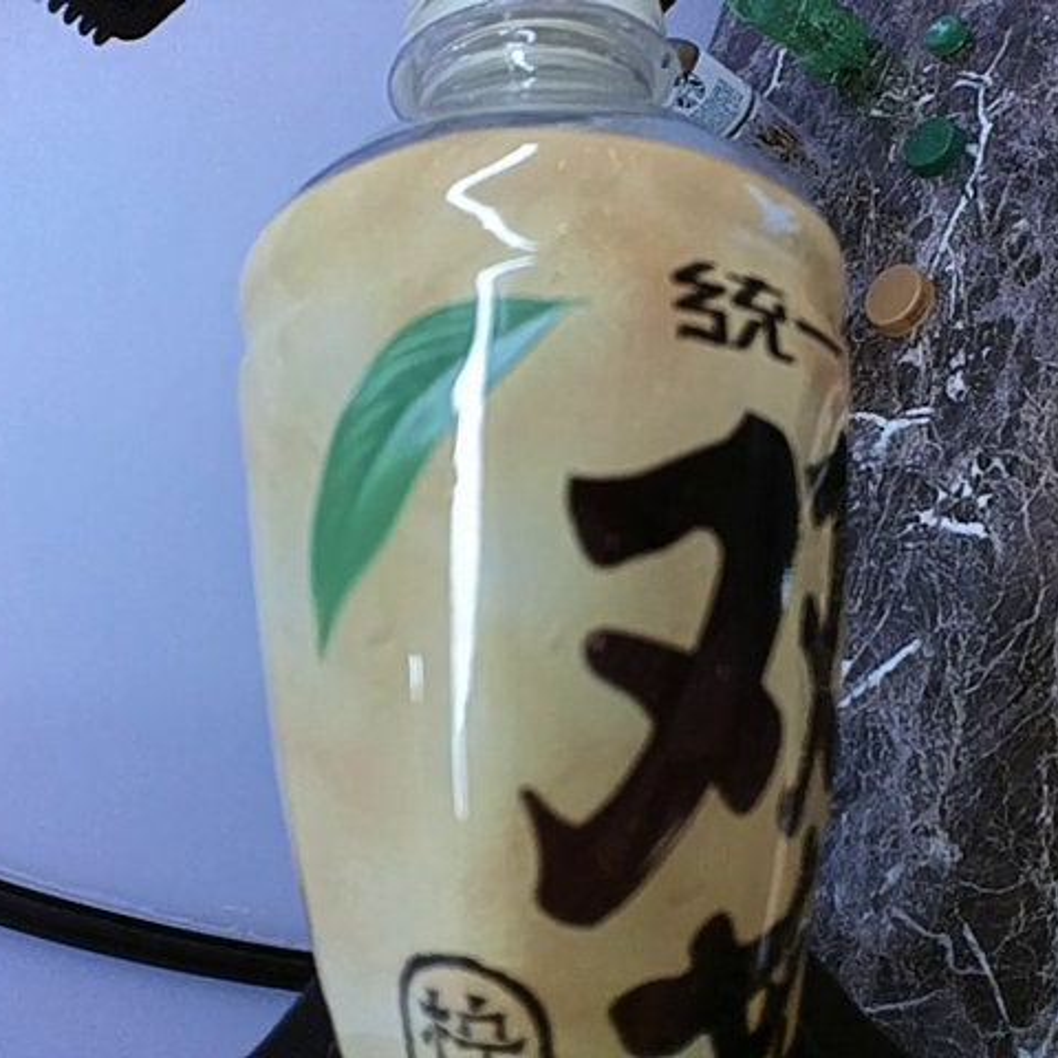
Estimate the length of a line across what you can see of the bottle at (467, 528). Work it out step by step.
Real size ≈ 5.2 cm
Edge pixels: (252, 528), (838, 528)
Size in the image = 838 − 252 = 586 px
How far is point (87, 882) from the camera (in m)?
0.50
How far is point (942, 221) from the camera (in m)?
0.35
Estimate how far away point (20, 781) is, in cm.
47.7
